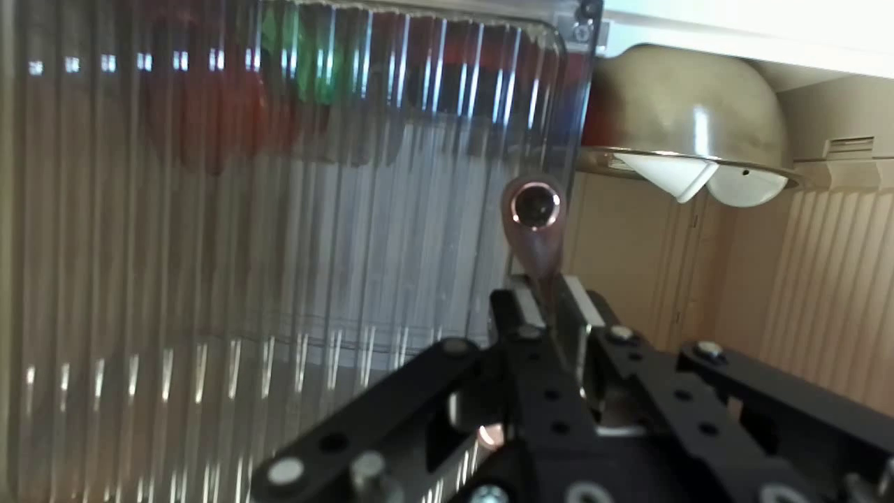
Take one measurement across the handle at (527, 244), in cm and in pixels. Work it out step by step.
Actual size ≈ 1.8 cm
Edge pixels: (508, 243), (562, 248)
Apparent size = √((562 - 508)² + (248 - 243)²) = 54 px
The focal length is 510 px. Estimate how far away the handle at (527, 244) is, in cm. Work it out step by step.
Distance = focal length · actual size / apparent size = 510 · 1.8 / 54 = 17.0 cm
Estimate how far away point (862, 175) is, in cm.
31.0
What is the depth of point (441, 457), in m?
0.117
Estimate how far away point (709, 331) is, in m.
0.458
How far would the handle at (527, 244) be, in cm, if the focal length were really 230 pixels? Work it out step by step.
Distance = focal length · actual size / apparent size = 230 · 1.8 / 54 = 7.7 cm
